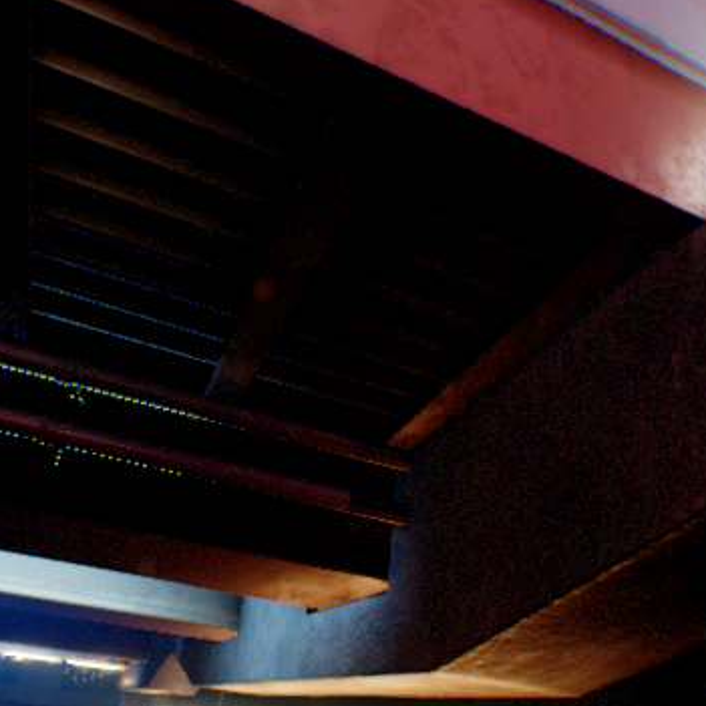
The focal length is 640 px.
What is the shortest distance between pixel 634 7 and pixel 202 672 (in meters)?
11.8

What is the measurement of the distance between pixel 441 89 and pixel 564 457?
2236 mm

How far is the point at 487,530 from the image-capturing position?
457 centimetres

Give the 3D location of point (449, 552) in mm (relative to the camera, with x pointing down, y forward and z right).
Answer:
(1600, 4935, 757)

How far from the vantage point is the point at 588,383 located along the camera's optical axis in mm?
4145

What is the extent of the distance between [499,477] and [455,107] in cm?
251

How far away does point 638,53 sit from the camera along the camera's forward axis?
4.33m

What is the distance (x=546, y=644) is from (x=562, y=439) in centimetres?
147

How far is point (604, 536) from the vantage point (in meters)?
3.55

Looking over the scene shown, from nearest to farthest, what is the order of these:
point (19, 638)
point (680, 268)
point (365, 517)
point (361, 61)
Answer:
point (361, 61), point (680, 268), point (365, 517), point (19, 638)

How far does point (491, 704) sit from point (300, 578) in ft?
7.55

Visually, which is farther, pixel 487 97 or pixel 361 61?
pixel 487 97

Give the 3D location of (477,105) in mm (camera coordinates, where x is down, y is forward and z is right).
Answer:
(-1156, 3438, 593)

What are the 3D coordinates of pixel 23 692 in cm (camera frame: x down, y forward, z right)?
(1969, 3343, -1914)

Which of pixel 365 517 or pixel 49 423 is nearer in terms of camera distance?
pixel 49 423

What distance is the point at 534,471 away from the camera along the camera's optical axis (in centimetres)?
432

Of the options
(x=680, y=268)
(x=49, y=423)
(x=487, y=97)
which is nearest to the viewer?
(x=487, y=97)

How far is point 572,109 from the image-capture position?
149 inches

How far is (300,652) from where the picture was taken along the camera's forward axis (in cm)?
715

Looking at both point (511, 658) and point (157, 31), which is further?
point (511, 658)

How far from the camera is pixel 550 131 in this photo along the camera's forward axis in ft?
11.8

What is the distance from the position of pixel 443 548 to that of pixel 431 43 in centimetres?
345

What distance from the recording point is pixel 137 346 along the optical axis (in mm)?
5766
